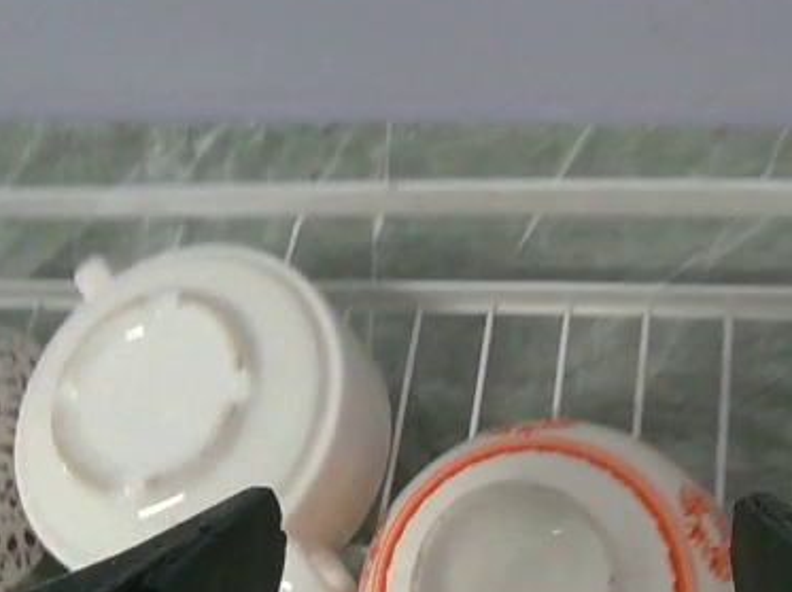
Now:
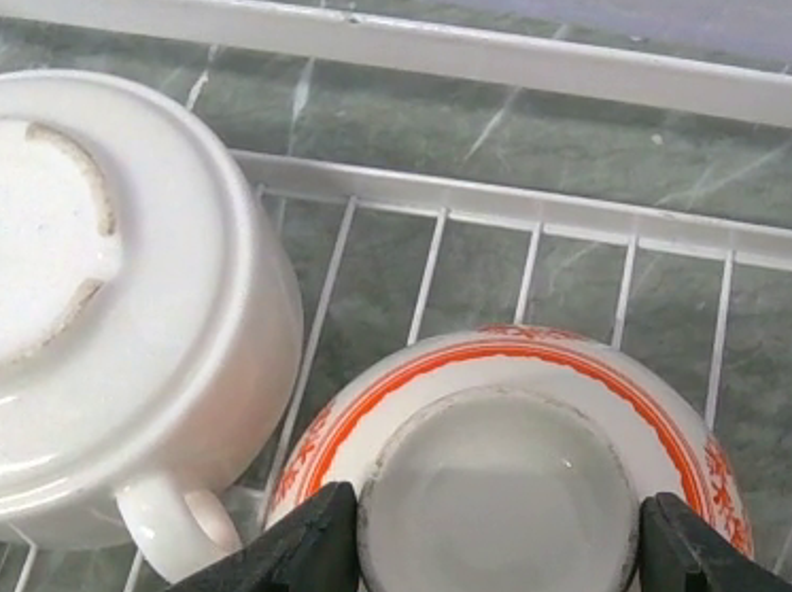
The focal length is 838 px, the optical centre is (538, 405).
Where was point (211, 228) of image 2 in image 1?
[310, 354]
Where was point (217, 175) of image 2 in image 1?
[313, 314]
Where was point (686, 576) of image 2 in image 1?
on the gripper
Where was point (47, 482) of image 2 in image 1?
hidden
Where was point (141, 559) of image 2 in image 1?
out of view
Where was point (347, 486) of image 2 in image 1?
moved
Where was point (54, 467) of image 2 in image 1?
hidden
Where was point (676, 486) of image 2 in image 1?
moved
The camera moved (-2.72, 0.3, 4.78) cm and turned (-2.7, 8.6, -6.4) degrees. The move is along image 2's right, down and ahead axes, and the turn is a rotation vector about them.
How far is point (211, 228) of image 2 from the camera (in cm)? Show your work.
Same point in image 1: (310, 354)
Lens distortion: small
With the camera's turn undone = (310, 354) rotated by (2.7, -8.6, 6.4) degrees = (177, 276)
Parallax in y = 276 - 228 = 48 px
Pixels from centre = 276 - 405 = -129 px
Depth = (focal length × move down - pixels from centre × move ahead) / parallax = (838 × 0.3 - (-129) × 4.78) / 48 = (251.4 - (-616.62)) / 48 = 868.02 / 48 = 18.1 cm
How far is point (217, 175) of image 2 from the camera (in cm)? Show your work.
Same point in image 1: (313, 314)
Lens distortion: small
With the camera's turn undone = (313, 314) rotated by (2.7, -8.6, 6.4) degrees = (184, 234)
Parallax in y = 234 - 175 = 59 px
Pixels from centre = 234 - 405 = -171 px
Depth = (focal length × move down - pixels from centre × move ahead) / parallax = (838 × 0.3 - (-171) × 4.78) / 59 = (251.4 - (-817.38)) / 59 = 1068.78 / 59 = 18.1 cm
